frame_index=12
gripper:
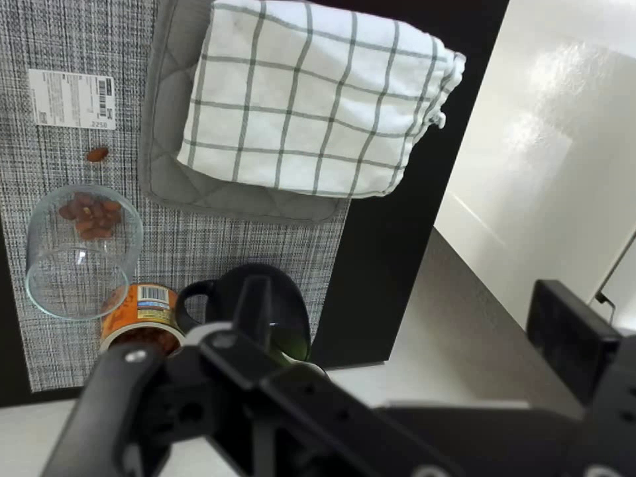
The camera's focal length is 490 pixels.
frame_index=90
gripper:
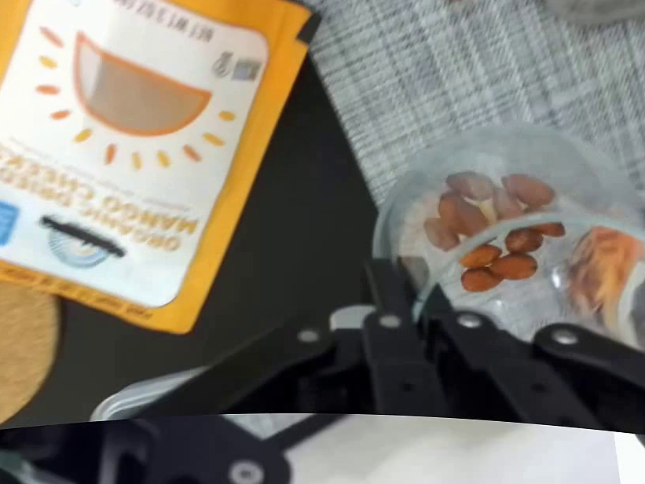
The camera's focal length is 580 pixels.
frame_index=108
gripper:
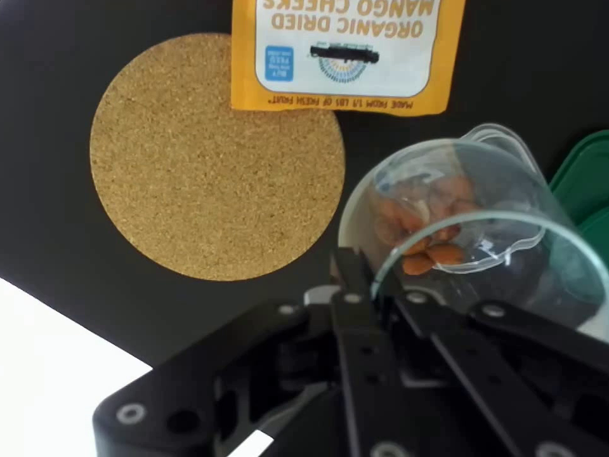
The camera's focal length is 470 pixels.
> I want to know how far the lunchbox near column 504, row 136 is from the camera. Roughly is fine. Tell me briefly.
Around 13 inches.
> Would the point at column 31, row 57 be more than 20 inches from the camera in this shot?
No.
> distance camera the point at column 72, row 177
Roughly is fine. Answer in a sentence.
The depth is 13 inches.
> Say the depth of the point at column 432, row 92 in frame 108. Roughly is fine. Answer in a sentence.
It's 13 inches away.
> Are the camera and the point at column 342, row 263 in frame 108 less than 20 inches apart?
Yes.
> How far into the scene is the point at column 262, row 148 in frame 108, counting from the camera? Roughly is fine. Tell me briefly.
13 inches from the camera.
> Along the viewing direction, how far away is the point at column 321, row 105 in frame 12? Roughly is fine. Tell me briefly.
Looks like 16 inches.
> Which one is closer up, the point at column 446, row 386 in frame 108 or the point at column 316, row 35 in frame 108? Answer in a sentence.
I'd say the point at column 446, row 386 in frame 108.
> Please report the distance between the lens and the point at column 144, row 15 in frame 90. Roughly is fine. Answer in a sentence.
The depth is 9 inches.
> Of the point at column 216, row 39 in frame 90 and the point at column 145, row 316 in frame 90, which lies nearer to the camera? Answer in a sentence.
I'd say the point at column 216, row 39 in frame 90.
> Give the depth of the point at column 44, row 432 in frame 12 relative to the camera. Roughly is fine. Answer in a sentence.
The point at column 44, row 432 in frame 12 sits about 21 inches away.
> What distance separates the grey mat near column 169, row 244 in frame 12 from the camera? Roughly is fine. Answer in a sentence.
The camera is 19 inches from the grey mat near column 169, row 244 in frame 12.
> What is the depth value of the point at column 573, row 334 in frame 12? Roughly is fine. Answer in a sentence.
I'd say 5 inches.
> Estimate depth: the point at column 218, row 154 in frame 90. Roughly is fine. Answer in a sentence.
The point at column 218, row 154 in frame 90 sits about 11 inches away.
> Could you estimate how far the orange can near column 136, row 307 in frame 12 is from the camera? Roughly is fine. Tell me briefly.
Maybe 19 inches.
